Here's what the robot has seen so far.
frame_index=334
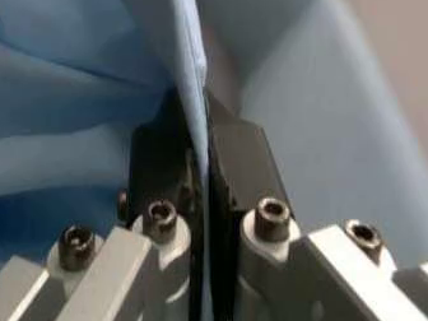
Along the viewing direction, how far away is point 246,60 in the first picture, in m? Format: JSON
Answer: {"answer_m": 1.37}
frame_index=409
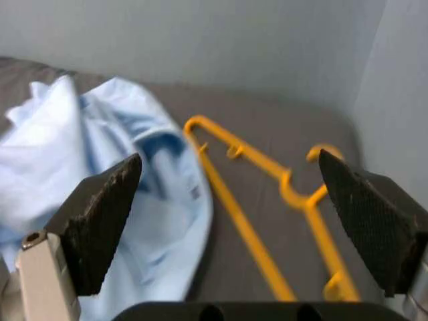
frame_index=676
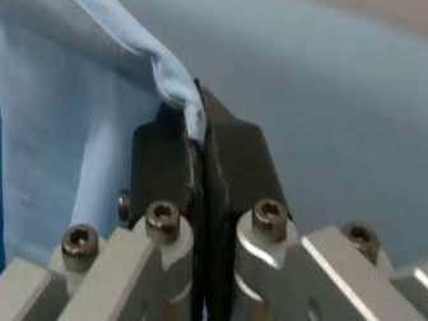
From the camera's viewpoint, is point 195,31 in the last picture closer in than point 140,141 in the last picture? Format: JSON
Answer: {"answer": false}
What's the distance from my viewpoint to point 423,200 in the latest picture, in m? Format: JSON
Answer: {"answer_m": 0.55}
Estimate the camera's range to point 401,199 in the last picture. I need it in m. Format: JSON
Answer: {"answer_m": 0.56}
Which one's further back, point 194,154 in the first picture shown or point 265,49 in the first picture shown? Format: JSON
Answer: {"answer": "point 265,49 in the first picture shown"}
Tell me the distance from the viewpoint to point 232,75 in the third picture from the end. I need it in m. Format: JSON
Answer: {"answer_m": 1.40}
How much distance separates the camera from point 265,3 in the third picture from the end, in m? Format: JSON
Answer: {"answer_m": 1.30}
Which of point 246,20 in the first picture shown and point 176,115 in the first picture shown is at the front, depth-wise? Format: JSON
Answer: {"answer": "point 176,115 in the first picture shown"}
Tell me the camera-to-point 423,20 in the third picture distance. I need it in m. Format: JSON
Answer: {"answer_m": 0.58}
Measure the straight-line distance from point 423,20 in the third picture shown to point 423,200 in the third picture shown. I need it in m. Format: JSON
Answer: {"answer_m": 0.18}
